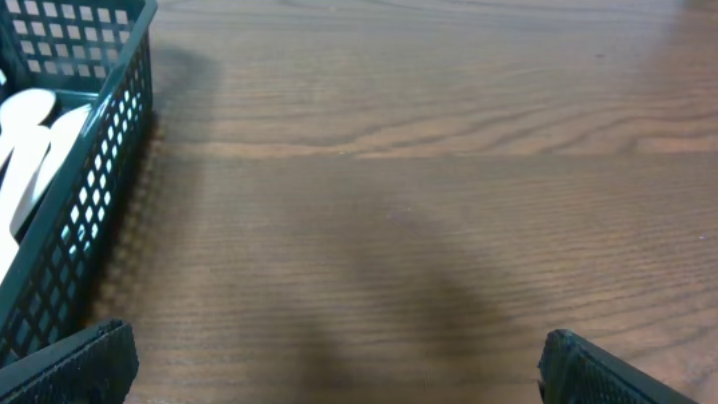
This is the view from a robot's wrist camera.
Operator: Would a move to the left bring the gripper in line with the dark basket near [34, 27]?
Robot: yes
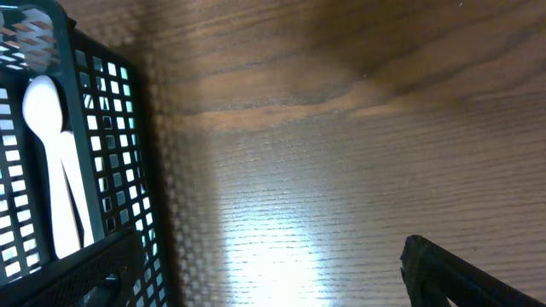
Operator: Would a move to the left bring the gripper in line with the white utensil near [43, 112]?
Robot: yes
